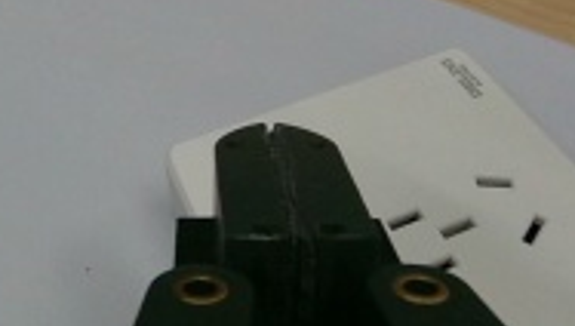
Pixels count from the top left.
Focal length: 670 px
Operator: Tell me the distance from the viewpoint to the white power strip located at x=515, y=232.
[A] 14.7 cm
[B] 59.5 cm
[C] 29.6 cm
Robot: [A]
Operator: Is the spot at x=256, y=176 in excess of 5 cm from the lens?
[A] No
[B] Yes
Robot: [B]
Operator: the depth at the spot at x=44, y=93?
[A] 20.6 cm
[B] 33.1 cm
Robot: [A]
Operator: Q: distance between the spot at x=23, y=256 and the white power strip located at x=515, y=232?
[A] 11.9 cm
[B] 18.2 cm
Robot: [A]
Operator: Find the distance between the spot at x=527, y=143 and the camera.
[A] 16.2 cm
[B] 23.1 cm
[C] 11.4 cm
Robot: [A]
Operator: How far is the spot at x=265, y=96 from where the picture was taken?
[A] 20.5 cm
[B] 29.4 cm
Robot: [A]
